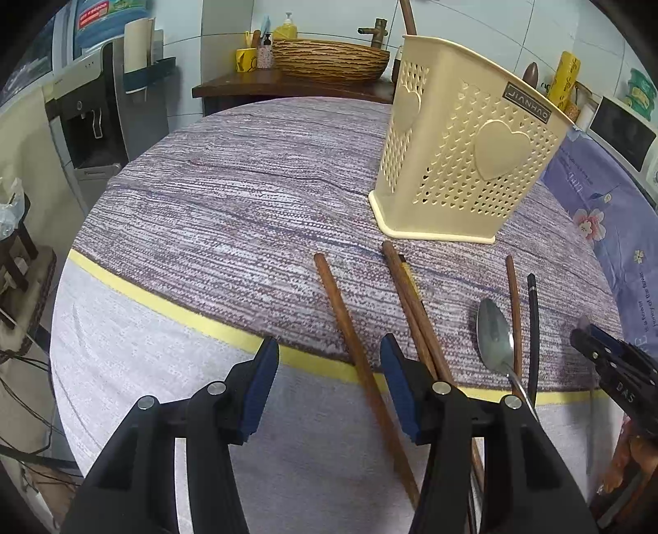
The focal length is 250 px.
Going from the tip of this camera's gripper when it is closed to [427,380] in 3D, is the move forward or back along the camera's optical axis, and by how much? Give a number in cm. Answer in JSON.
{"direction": "back", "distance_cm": 5.0}

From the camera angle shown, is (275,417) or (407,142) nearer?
(275,417)

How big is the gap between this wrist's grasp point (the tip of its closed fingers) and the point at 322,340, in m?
0.011

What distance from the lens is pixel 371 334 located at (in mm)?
147

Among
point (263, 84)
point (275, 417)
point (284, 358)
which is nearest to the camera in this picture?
point (275, 417)

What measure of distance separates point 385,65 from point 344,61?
166mm

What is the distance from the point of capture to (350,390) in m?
0.125

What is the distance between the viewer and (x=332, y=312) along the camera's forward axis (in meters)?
0.152

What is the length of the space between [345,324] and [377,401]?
4.9 centimetres

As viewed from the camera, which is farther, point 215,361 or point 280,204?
point 280,204

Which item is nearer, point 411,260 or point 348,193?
point 411,260

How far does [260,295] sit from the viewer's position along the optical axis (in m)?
0.154

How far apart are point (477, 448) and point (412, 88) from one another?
0.756ft

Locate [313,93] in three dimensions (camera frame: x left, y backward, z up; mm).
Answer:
(44, -553, 493)

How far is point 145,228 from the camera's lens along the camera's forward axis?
172 millimetres

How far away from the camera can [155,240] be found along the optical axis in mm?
167

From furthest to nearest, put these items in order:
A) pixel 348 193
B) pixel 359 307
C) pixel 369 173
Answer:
pixel 369 173
pixel 348 193
pixel 359 307

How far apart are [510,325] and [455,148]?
0.142 m

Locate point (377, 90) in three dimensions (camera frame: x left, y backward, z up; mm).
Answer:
(-140, -588, 545)

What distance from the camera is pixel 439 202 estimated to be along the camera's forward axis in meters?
0.176

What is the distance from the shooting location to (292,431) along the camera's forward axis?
0.354 feet

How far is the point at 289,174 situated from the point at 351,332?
0.170 meters

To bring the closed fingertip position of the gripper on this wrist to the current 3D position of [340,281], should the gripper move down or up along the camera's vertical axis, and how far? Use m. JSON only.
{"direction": "up", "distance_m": 0.031}

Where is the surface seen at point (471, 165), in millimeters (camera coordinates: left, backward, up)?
(-100, -144, 77)

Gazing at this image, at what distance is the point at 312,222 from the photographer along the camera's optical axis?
195mm

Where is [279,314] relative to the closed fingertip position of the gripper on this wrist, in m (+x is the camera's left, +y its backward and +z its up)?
(0.030, -0.017, 0.012)

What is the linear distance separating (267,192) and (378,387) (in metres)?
0.179
